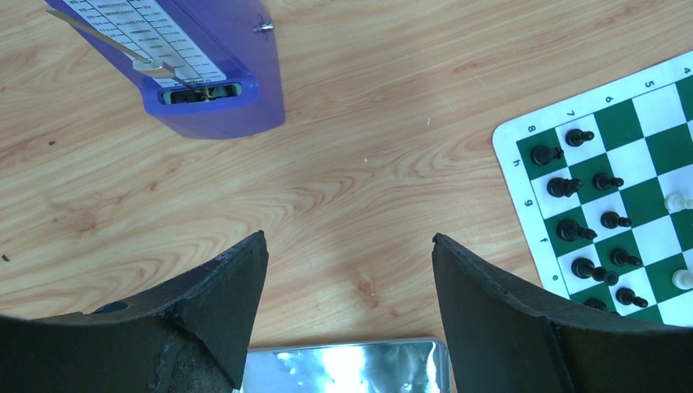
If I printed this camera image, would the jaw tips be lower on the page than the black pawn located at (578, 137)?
Yes.

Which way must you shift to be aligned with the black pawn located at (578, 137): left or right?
Right, as far as I can tell.

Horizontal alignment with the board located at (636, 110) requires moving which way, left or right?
For the board located at (636, 110), it's right.

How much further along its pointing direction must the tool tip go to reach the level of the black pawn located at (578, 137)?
About 6.0 inches, forward only.

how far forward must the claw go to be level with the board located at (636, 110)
About 7.0 inches, forward only.

